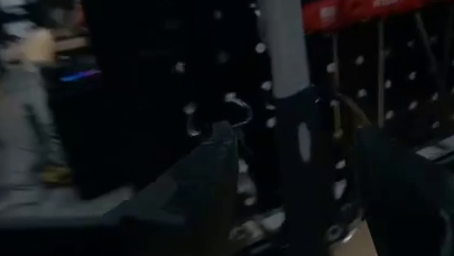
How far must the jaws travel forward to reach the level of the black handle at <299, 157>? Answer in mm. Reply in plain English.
Projected onto the approach axis, the distance from the fingertips to the black handle at <299, 157> comes to 96 millimetres.
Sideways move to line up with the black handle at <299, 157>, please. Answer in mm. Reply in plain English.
The side-to-side move that centers the gripper on the black handle at <299, 157> is 10 millimetres to the right.
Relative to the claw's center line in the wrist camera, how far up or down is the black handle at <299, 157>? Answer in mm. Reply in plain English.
The end-effector-frame vertical offset from the gripper line to the black handle at <299, 157> comes out to 64 millimetres down.
